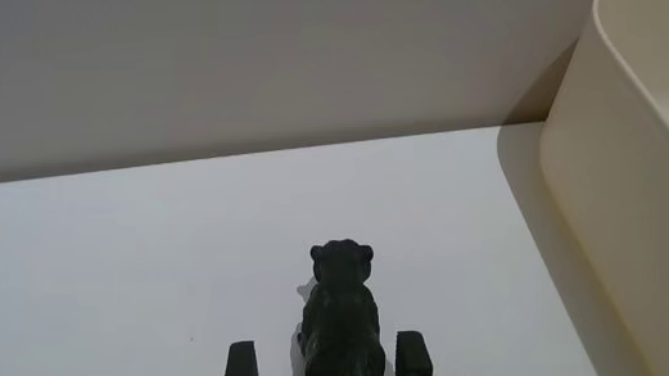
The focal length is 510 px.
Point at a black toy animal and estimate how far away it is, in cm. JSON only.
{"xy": [346, 358], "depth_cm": 15.3}
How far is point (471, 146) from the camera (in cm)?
26.0
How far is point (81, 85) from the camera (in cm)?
21.6
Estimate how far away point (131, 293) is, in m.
0.207
